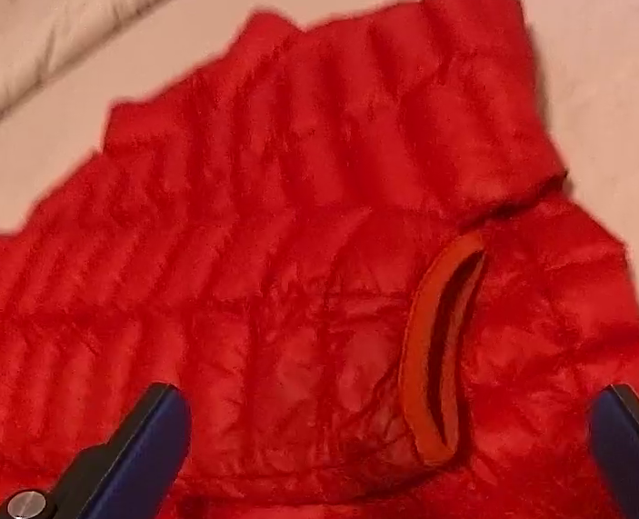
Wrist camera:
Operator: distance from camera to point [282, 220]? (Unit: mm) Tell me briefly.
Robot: From the viewpoint of this photo, point [282, 220] is 251 millimetres away.
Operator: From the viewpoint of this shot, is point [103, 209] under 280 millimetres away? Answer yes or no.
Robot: no
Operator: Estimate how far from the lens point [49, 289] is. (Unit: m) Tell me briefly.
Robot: Point [49, 289] appears at a camera distance of 0.30 metres.
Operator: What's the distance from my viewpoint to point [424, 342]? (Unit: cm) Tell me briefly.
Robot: From the viewpoint of this photo, point [424, 342] is 18 centimetres away.
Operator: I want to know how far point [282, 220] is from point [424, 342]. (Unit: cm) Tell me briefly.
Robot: The straight-line distance between point [282, 220] and point [424, 342] is 10 centimetres.
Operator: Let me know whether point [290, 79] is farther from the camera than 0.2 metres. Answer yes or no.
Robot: yes
